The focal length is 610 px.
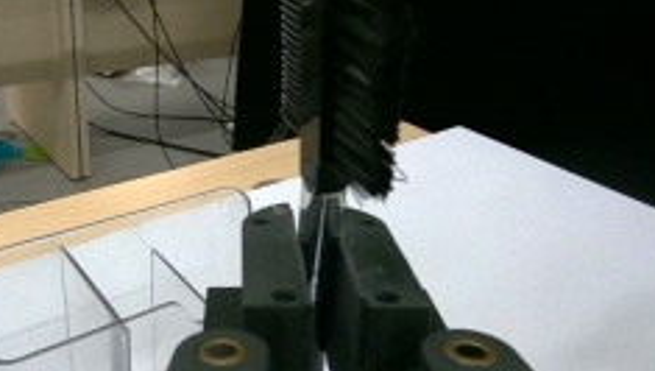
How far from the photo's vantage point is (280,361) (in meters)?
0.082

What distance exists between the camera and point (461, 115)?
1.300 meters

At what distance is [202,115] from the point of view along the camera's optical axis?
7.499ft

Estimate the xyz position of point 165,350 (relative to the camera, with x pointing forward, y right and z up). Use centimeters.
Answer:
(21.0, -5.8, -5.9)

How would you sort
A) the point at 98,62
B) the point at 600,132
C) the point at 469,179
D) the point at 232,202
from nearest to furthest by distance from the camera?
the point at 232,202, the point at 469,179, the point at 600,132, the point at 98,62

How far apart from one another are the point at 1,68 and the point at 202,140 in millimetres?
741

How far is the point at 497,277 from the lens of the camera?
0.431 meters

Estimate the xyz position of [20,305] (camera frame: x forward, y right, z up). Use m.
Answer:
(0.222, -0.119, -0.047)

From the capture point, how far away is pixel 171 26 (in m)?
1.764

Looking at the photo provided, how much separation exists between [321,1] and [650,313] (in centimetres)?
41.3

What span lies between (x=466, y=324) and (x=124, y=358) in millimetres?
241

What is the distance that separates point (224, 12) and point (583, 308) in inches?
64.98

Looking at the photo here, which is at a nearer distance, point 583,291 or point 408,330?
point 408,330

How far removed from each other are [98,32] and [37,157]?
0.526 m

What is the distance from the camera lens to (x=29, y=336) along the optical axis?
22.8 cm

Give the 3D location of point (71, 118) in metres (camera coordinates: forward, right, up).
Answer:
(1.701, -0.749, 0.196)

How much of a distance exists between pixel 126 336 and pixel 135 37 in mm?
1664

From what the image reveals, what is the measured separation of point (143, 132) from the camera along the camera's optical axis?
212.4 cm

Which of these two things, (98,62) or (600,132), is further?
(98,62)

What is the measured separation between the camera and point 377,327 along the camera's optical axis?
0.079m

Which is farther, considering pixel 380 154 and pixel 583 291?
pixel 583 291

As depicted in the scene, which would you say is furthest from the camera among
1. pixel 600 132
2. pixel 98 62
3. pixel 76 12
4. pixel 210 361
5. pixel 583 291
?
pixel 98 62

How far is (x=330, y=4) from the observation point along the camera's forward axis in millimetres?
84
